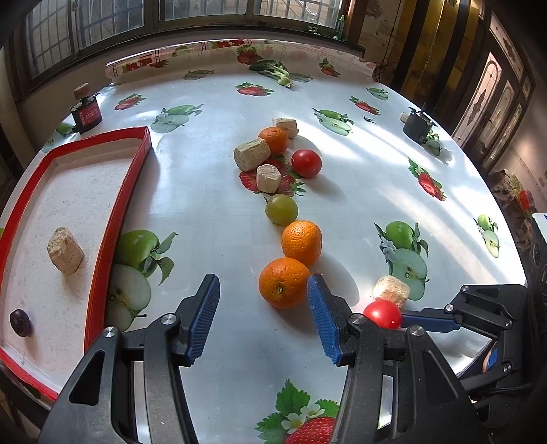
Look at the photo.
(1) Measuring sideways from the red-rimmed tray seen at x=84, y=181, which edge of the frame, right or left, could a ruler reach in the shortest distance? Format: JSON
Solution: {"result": "left"}
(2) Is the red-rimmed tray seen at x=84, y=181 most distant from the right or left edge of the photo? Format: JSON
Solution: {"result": "right"}
